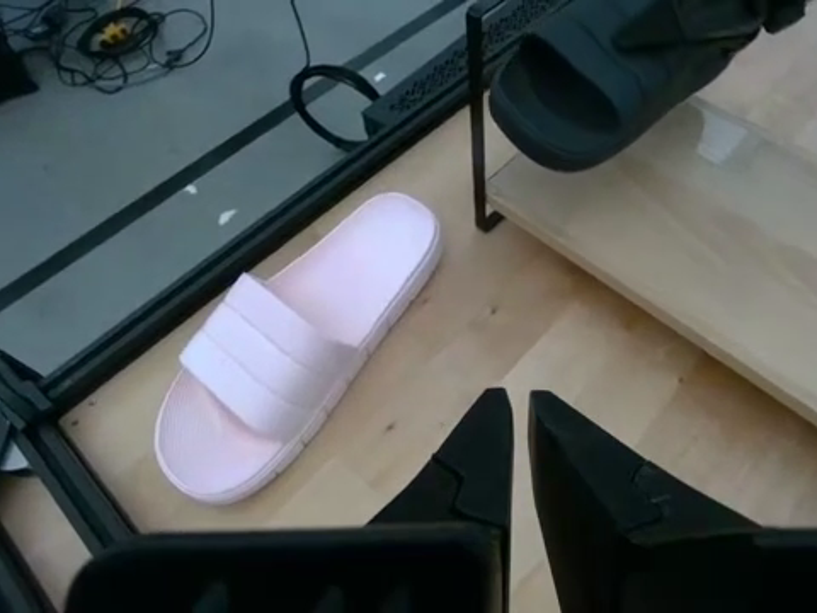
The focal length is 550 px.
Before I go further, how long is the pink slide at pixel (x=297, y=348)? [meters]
0.246 meters
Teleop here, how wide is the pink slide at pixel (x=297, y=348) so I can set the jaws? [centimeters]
9.7 centimeters
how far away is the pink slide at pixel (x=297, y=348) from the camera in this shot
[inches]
12.9 inches
